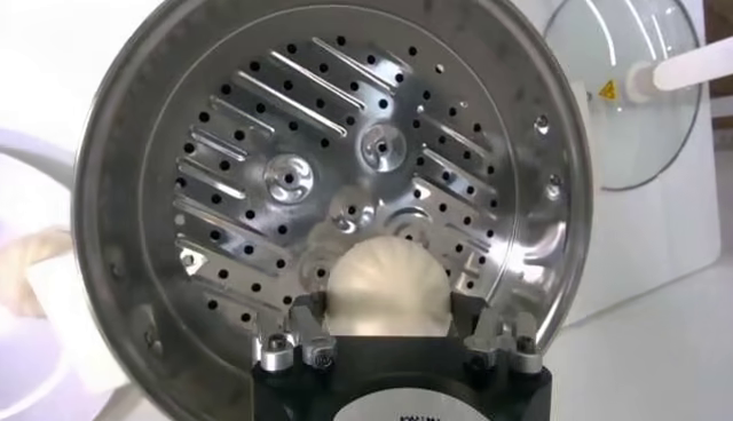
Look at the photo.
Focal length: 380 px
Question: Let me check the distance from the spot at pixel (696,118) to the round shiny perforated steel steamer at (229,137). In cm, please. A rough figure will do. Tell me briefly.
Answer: 70 cm

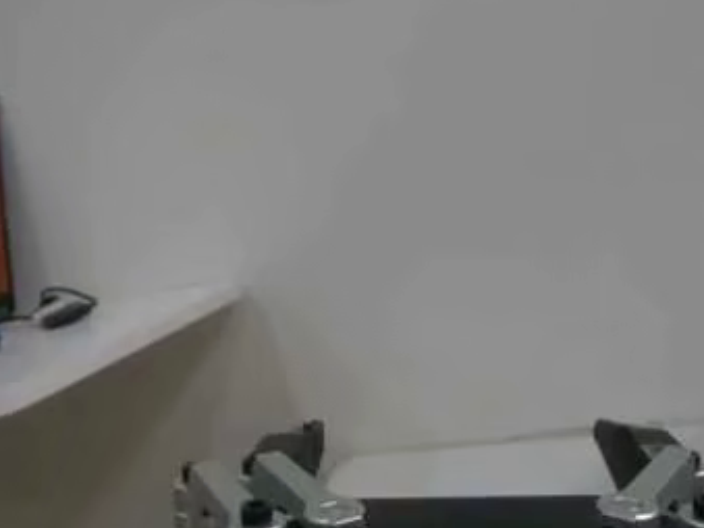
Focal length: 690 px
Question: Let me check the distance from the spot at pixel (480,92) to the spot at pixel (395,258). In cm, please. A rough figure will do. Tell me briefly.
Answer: 19 cm

